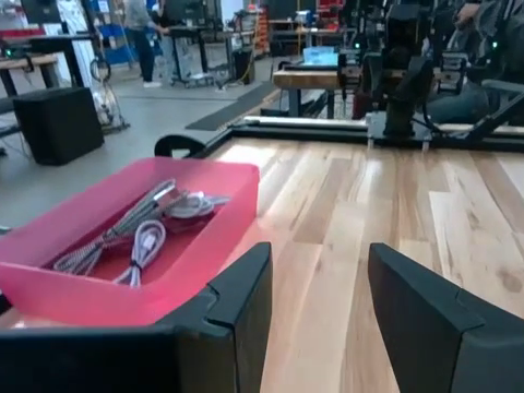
* **claw alignment to the pink translucent bin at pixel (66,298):** left by 20.2 centimeters and down by 12.0 centimeters
* **forward gap from the gripper tips along the approach axis to the pink translucent bin:** 14.6 centimeters
